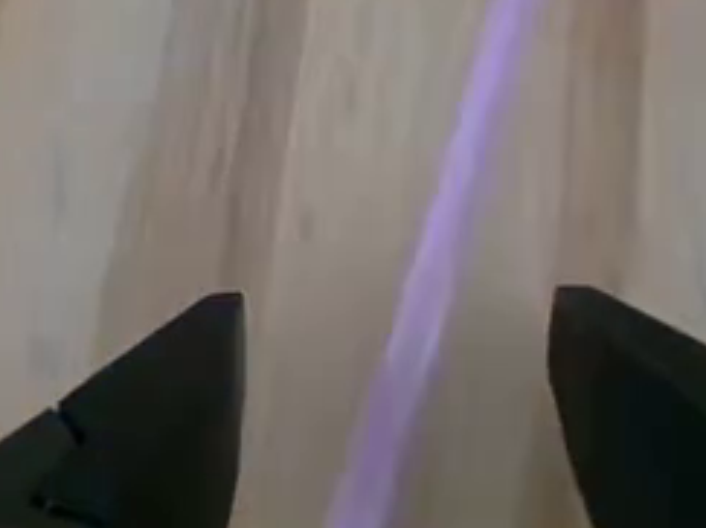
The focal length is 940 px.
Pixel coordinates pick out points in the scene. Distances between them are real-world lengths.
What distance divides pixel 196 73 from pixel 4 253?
3.7 centimetres

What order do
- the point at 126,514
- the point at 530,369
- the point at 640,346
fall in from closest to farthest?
the point at 126,514
the point at 640,346
the point at 530,369

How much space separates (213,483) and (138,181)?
0.056 m

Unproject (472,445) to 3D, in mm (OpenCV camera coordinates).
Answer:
(15, 23, 123)

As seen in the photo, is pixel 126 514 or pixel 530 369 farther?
pixel 530 369

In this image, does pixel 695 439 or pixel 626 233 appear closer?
pixel 695 439

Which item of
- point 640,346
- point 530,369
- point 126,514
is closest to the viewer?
point 126,514

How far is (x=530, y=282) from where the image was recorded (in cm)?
12.5

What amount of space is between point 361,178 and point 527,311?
2.8 cm

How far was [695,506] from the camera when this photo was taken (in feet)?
0.255

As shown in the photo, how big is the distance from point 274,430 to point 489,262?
0.117 ft

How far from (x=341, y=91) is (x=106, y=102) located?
3.4 centimetres

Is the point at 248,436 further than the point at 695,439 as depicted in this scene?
Yes

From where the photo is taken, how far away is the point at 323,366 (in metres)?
0.126

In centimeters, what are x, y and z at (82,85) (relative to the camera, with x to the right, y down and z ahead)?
(-4.0, -2.6, 13.4)

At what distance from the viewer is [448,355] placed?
125 mm

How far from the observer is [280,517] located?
0.124 meters

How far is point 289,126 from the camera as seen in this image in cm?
13.1

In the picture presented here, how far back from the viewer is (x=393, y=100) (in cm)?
13.0

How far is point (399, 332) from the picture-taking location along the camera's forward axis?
0.412 feet

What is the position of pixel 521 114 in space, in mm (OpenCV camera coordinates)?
(23, -21, 128)

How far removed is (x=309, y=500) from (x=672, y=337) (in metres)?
0.053

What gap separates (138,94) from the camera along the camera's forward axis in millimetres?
133
